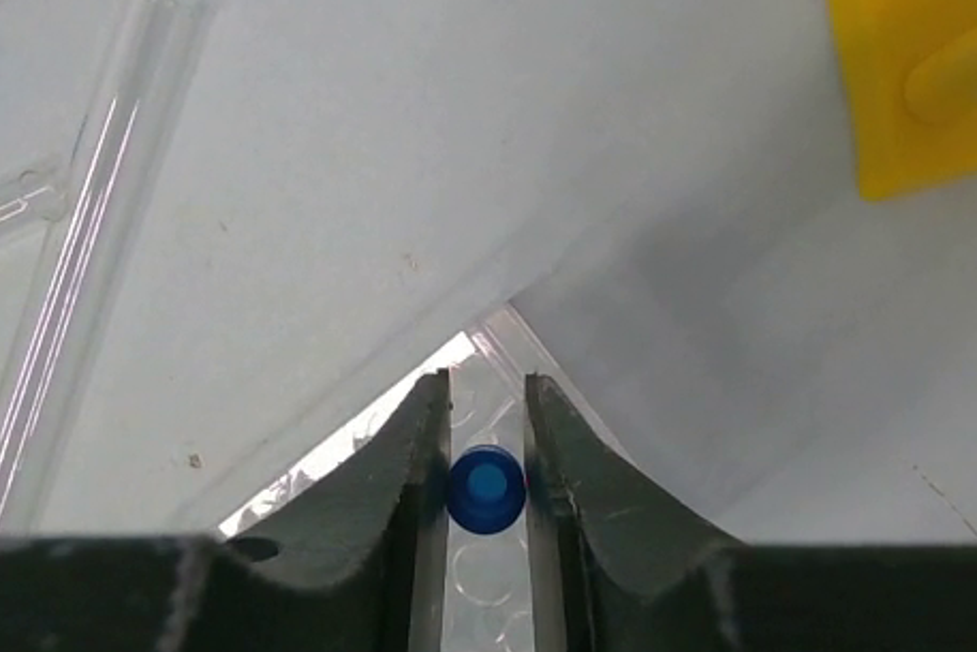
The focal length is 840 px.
Operator: how far away is the tube at x=125, y=131 from the camera in this shot
Options: 23.2 centimetres | 13.7 centimetres | 8.1 centimetres
Robot: 23.2 centimetres
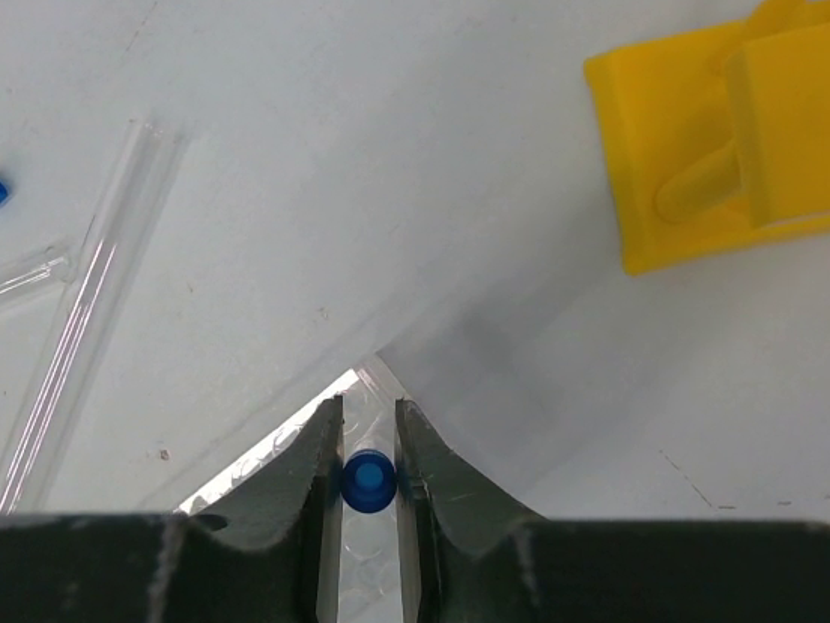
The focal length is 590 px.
Operator: how far away is the tube at x=134, y=194 from the camera in this shot
Options: 10.7 centimetres | 110.4 centimetres | 50.7 centimetres | 23.3 centimetres
Robot: 23.3 centimetres
